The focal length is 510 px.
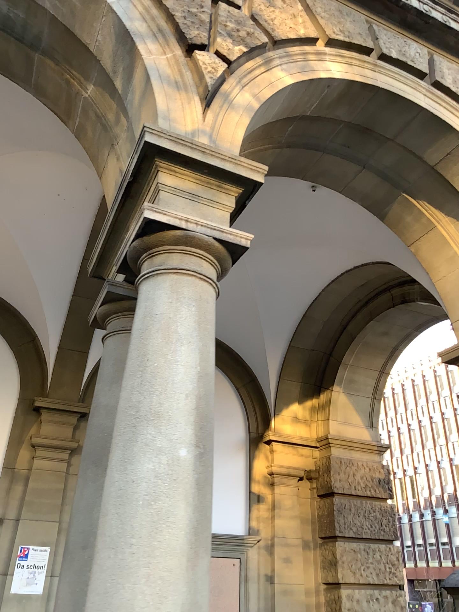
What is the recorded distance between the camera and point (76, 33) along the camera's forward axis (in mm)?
3020

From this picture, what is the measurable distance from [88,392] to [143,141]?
4.26 ft

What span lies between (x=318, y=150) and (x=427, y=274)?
1529 millimetres

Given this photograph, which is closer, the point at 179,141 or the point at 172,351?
the point at 172,351

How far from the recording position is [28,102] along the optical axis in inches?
146

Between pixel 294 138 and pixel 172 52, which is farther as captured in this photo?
pixel 294 138

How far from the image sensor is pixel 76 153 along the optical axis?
164 inches

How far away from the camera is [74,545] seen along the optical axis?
2.20 meters

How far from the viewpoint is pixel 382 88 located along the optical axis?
355 centimetres

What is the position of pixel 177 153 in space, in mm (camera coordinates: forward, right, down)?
(2318, -235, -669)

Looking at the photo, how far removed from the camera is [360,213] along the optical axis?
4641mm

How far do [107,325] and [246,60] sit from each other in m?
1.74

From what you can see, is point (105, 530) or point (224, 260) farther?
point (224, 260)

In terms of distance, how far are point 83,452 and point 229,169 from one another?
1.52m

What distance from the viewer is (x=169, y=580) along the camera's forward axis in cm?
159

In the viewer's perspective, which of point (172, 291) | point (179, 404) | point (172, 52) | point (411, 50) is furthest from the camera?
point (411, 50)

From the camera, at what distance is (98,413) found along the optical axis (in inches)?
99.2

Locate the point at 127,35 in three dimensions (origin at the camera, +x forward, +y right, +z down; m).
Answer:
(2.75, -0.55, -1.42)

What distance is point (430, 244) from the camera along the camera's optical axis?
174 inches

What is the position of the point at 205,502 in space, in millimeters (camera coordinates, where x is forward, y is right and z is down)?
(1775, -80, 706)

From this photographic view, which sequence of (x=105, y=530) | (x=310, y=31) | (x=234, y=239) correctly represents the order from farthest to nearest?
(x=310, y=31) → (x=234, y=239) → (x=105, y=530)

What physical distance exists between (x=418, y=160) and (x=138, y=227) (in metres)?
2.74

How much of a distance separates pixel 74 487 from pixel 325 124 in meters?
3.02
